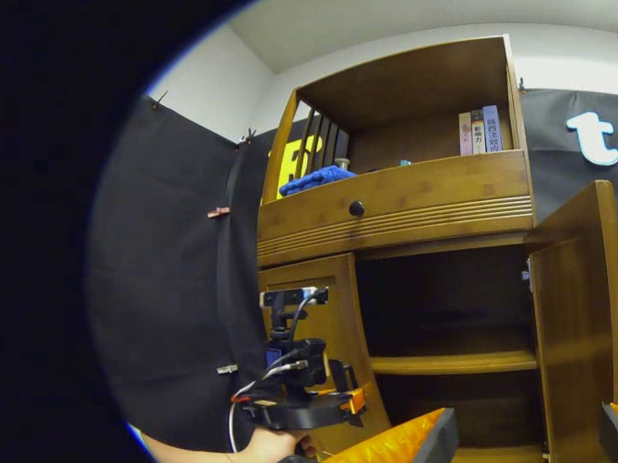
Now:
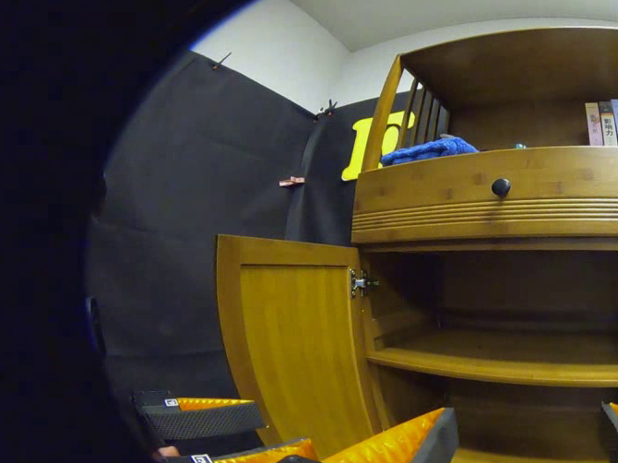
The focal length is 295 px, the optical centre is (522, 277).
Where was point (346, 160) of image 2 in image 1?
[261, 187]
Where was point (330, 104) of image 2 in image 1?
[250, 133]
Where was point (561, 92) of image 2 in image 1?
[448, 104]
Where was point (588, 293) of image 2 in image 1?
[481, 291]
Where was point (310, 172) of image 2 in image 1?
[233, 201]
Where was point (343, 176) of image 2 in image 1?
[260, 203]
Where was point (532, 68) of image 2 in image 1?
[412, 86]
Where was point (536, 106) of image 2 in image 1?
[424, 119]
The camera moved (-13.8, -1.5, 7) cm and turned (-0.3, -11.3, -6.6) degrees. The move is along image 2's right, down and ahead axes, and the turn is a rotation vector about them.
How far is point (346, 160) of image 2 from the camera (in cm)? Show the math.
Same point in image 1: (261, 187)
Lens distortion: too large to triangulate
Depth: about 88.9 cm
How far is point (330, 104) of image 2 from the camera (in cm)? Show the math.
Same point in image 1: (250, 133)
Lens distortion: too large to triangulate
Depth: about 90.9 cm
